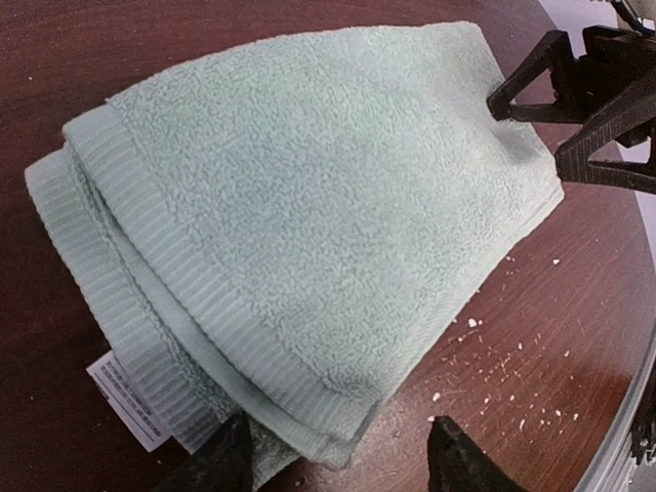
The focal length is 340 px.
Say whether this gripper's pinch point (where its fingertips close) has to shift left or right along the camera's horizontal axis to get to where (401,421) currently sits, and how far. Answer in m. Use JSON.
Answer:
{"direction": "right", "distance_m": 0.025}

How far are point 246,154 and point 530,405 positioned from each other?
196 mm

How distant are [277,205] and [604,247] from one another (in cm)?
31.9

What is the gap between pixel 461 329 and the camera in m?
0.151

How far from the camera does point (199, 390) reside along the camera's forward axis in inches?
3.27

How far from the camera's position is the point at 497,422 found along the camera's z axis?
0.501ft

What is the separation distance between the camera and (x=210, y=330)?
0.272 feet

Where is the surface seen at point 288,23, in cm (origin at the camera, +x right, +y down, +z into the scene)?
(-2.3, -11.3, 14.0)

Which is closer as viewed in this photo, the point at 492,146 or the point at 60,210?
the point at 60,210

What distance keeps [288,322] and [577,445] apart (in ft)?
0.829

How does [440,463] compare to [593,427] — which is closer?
[440,463]

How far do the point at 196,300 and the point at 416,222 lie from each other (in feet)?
0.270

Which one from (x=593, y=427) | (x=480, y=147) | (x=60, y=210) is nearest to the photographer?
(x=60, y=210)

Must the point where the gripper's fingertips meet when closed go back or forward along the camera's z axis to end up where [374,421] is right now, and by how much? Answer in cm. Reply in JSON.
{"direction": "forward", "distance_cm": 2.9}

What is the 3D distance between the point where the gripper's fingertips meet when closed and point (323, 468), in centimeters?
2.9

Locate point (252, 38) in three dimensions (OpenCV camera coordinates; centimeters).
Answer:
(-3.7, -9.7, 12.9)

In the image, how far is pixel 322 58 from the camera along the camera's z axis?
11.2cm

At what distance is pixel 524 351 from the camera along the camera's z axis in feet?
0.562

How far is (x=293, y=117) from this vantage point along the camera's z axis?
0.343 ft

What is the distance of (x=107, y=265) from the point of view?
78mm

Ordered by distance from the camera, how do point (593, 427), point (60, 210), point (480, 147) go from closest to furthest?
1. point (60, 210)
2. point (480, 147)
3. point (593, 427)

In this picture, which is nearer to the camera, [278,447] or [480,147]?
[278,447]

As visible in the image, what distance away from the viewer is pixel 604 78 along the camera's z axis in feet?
0.507

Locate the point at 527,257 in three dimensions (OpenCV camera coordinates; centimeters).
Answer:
(11.5, 0.1, 18.8)

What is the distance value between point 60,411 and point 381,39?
0.188 m

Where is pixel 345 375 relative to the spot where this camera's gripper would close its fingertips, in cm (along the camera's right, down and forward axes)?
(0.2, -1.7, 0.7)
